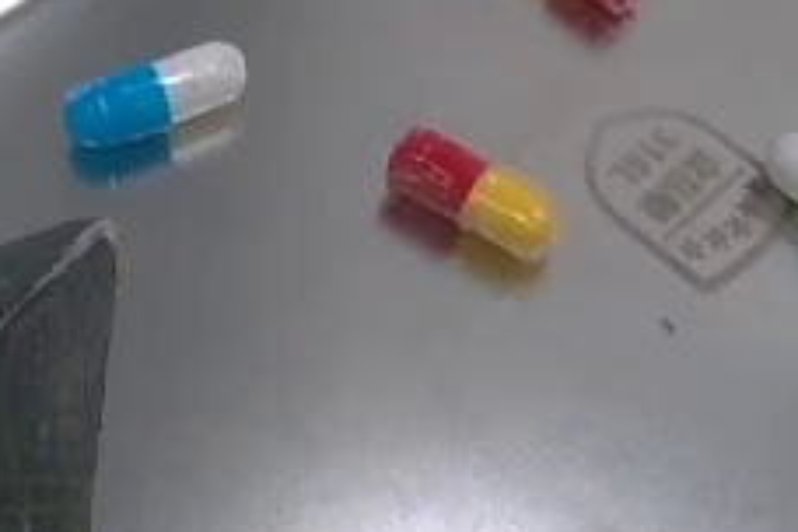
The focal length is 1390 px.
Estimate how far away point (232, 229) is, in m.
0.148
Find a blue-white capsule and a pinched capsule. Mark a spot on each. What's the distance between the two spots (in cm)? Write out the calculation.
Blue-white capsule: pixel (145, 99), depth ≈ 15.2 cm
Pinched capsule: pixel (435, 169), depth ≈ 14.9 cm
Gap across the image ≈ 3.3 cm
Depth gap = 15.2 - 14.9 = 0.3 cm
Distance = sqrt(gap across the image^2 + depth gap^2) = sqrt(3.3^2 + 0.3^2) = 3.3 cm
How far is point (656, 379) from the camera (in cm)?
14.1
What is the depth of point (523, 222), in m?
0.146
